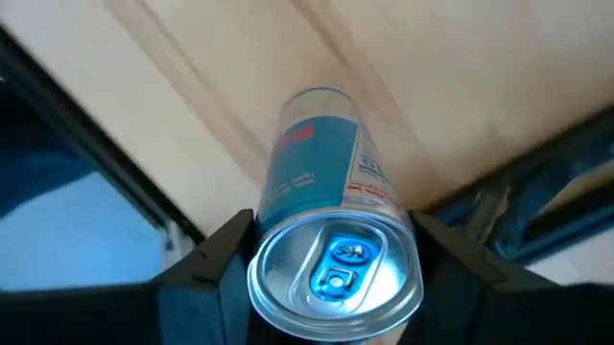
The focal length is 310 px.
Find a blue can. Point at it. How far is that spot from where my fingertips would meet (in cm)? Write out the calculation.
Where the fingertips would meet: at (337, 226), depth ≈ 10.9 cm
Blue can: at (321, 167), depth ≈ 9.7 cm
Ahead = object depth - fingertip depth = 9.7 - 10.9 = -1.2 cm
Right of the fingertips ≈ -0.6 cm
Down from the fingertips ≈ -2.0 cm
Distance = √(ahead² + right² + down²) = √((-1.2)² + (-0.6)² + (-2.0)²) = 2.4 cm
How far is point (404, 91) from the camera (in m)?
0.209
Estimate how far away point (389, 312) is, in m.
0.091
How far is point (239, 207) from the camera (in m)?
0.258
